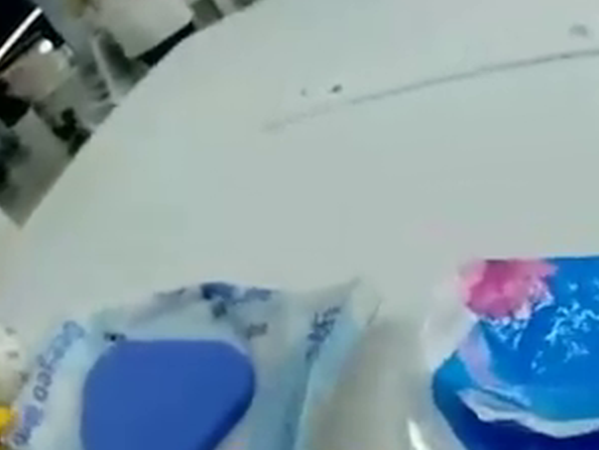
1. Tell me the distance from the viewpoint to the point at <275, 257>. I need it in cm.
around 22.3 cm
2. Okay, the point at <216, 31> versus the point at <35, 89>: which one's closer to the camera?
the point at <216, 31>
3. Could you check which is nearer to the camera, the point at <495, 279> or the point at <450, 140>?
the point at <495, 279>
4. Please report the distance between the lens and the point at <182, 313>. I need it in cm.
around 21.6 cm
